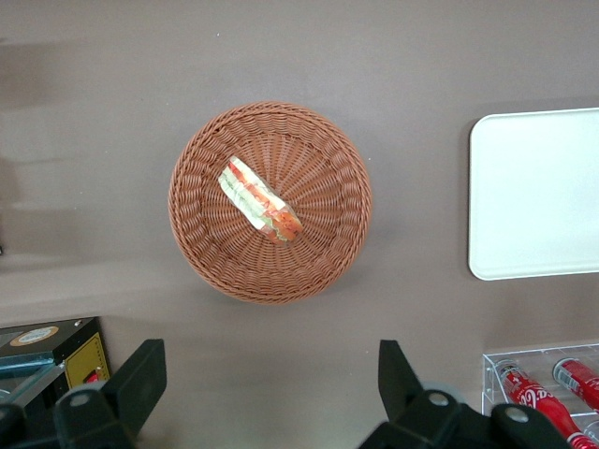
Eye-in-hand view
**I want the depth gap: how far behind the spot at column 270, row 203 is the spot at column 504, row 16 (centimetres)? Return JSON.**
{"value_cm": 7.4}

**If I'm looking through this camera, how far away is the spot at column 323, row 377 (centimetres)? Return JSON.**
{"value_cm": 63.3}

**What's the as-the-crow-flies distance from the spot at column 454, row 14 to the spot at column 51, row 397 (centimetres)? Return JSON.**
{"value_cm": 78.1}

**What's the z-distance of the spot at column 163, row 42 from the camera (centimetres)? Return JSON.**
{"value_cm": 53.4}

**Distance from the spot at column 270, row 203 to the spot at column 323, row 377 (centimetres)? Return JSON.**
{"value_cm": 34.7}

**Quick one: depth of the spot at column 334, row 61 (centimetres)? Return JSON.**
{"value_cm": 54.3}

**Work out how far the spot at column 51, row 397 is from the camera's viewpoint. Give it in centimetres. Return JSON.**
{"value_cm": 48.1}

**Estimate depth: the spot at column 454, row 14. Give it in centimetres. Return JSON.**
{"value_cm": 53.5}

